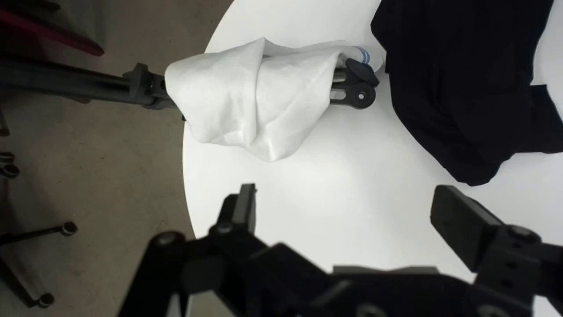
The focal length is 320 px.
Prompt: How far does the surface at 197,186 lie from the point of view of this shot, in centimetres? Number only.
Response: 63.9

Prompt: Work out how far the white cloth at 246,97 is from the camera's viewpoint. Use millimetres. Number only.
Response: 313

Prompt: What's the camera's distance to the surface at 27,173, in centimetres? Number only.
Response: 157.4

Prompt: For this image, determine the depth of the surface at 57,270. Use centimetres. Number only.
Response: 159.9

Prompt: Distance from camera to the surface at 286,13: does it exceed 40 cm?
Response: yes

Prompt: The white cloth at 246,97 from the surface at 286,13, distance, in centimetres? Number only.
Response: 32.1

